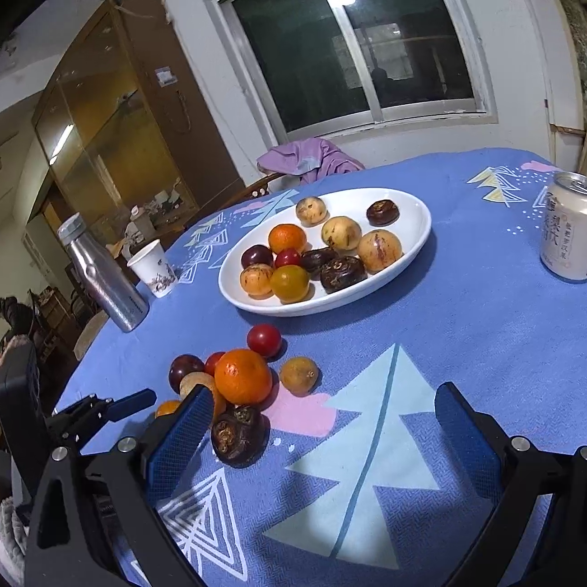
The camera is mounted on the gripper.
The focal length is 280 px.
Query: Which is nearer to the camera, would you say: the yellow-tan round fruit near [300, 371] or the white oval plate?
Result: The yellow-tan round fruit.
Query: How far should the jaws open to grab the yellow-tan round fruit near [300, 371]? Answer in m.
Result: 0.028 m.
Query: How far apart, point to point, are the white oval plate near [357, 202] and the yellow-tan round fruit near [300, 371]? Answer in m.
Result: 0.283 m.
